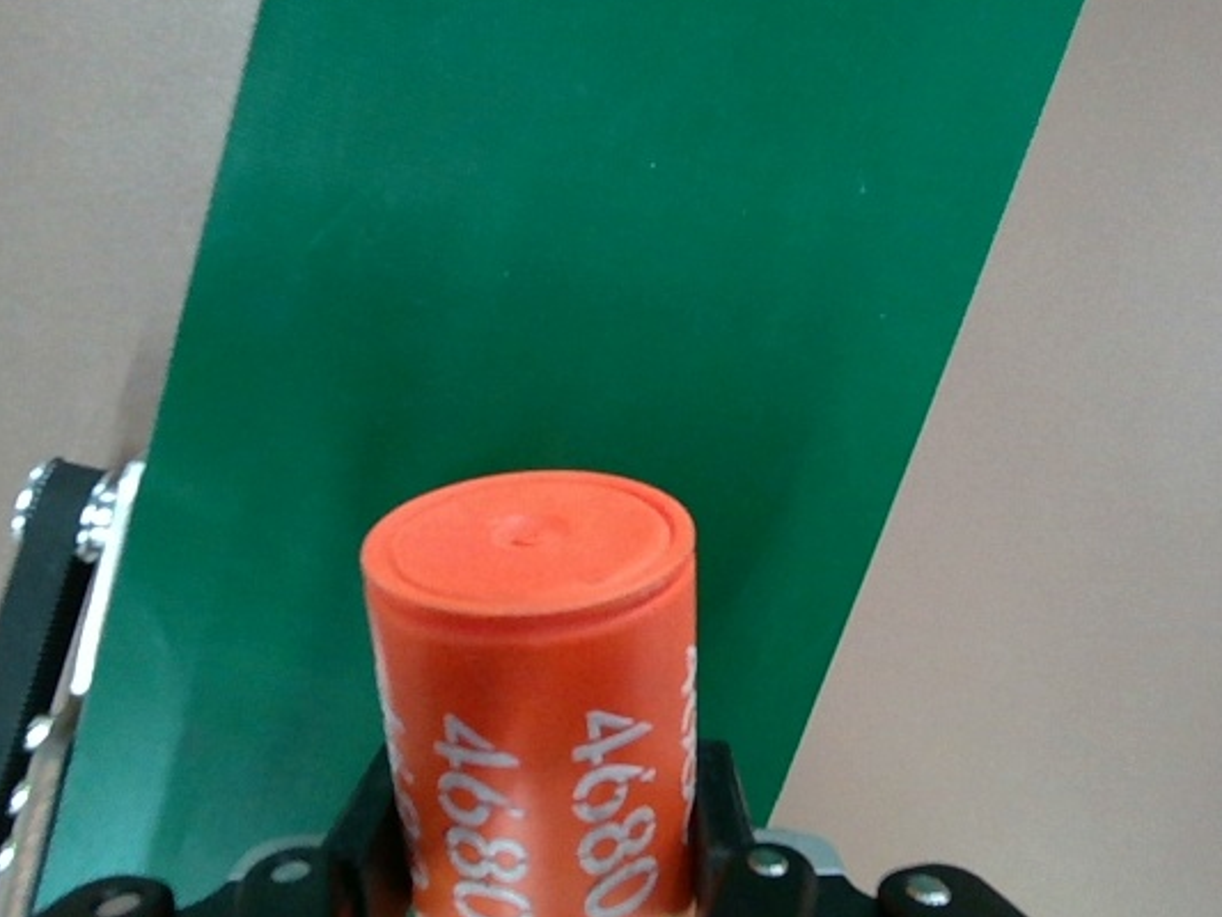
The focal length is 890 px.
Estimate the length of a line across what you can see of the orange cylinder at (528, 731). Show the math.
Real size ≈ 4.2 cm
Edges: (389, 734), (694, 729)
Size in the image = √((694 − 389)² + (734 − 729)²) = 305 px
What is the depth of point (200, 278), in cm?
15.9
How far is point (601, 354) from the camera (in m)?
0.176
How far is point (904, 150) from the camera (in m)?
0.178
